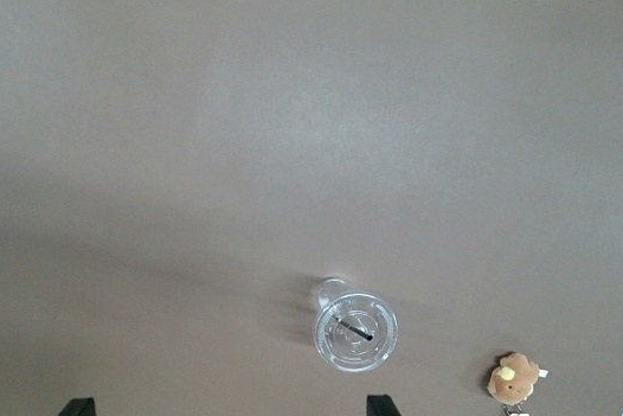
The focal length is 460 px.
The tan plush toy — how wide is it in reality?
The tan plush toy measures 60 millimetres across.
